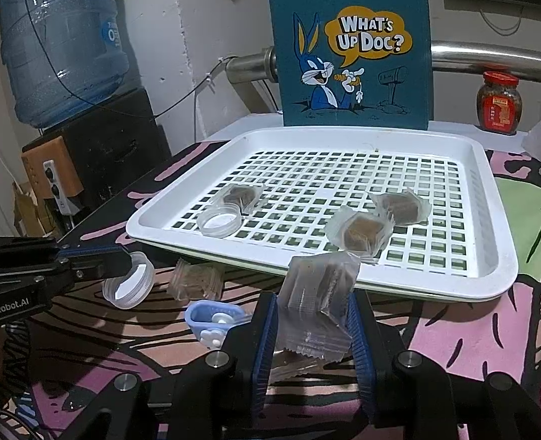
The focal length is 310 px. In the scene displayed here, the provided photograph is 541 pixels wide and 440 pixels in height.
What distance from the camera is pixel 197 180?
0.352 meters

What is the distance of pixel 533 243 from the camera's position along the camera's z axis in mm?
190

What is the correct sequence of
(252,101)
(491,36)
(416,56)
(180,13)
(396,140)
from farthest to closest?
(491,36) → (252,101) → (180,13) → (416,56) → (396,140)

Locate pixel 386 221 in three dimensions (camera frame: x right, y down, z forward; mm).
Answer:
(85, 1, 215)

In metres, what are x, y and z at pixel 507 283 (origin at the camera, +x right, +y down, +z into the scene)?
(0.132, 0.037, 0.133)

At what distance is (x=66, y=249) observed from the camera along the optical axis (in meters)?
0.186

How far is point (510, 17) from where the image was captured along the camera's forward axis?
3.050ft

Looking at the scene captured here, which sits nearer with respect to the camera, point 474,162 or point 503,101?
point 474,162

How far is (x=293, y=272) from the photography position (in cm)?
13.1

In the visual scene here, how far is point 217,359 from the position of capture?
3.15 inches

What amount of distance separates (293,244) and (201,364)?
0.571 feet

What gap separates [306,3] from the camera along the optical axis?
1.393 feet

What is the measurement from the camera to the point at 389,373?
71 mm

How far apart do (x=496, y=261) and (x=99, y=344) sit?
0.941ft

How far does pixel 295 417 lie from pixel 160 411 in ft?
0.315

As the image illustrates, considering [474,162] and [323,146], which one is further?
[323,146]

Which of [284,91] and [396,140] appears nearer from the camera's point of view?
[396,140]

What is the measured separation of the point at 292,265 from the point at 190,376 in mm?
72

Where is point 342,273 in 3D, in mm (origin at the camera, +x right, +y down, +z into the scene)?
(31, 23, 128)

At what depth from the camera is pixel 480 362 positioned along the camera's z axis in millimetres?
131

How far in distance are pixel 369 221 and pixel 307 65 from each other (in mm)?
381

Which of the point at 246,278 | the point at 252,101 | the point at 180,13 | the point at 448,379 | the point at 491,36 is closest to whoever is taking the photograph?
the point at 448,379

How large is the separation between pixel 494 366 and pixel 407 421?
118 millimetres
